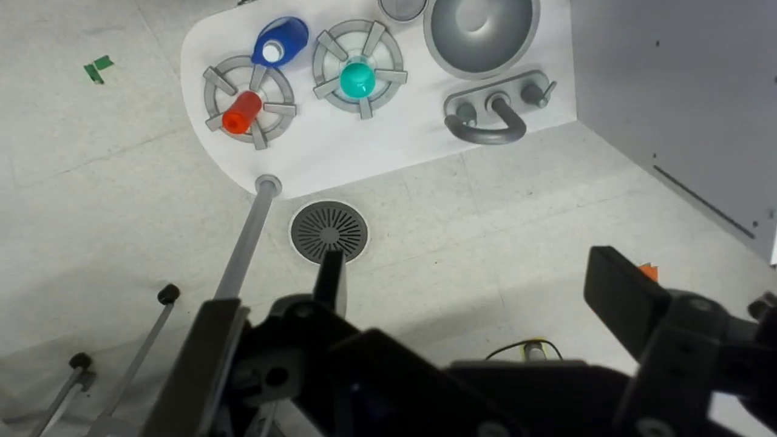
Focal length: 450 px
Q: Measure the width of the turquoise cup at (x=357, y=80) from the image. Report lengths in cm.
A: 4.7 cm.
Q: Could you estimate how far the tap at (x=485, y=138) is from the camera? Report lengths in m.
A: 0.542 m.
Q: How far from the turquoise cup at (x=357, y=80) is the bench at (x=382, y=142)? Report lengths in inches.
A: 5.8 in.
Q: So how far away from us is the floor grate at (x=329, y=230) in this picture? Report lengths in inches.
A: 50.8 in.
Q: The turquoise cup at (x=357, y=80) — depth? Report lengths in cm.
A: 57.2 cm.
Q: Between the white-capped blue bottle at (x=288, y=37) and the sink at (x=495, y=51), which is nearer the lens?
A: The white-capped blue bottle.
